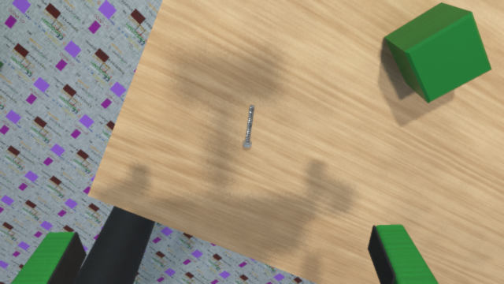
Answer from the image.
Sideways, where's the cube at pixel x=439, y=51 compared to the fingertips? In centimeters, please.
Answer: right: 9.4 centimeters
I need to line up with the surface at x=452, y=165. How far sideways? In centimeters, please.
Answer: right: 13.9 centimeters
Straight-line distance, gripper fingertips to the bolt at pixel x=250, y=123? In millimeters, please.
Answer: roughly 98 millimeters
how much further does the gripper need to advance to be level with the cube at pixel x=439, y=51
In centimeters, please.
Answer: roughly 7.2 centimeters
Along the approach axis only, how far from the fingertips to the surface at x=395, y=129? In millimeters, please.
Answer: roughly 100 millimeters
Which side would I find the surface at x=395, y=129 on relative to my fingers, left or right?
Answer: right
